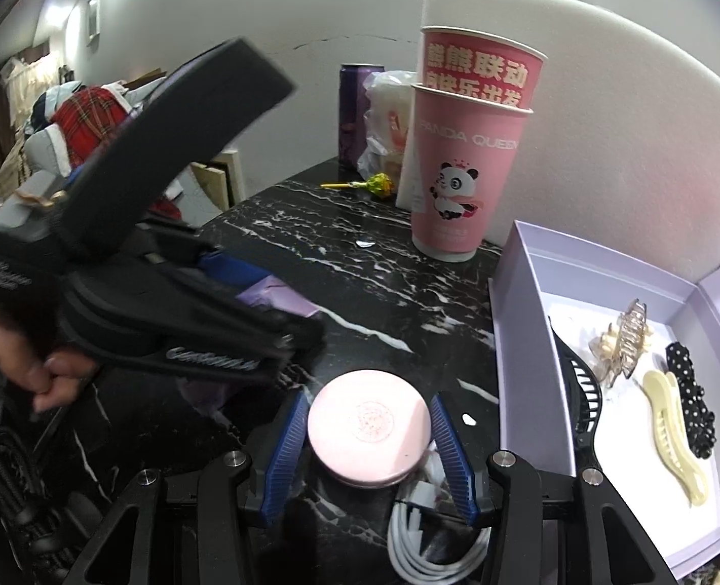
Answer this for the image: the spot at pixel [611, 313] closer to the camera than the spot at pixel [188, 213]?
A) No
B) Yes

B)

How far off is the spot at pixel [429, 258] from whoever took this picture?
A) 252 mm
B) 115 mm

A)

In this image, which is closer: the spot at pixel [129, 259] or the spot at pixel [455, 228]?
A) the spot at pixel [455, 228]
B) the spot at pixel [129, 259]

B)

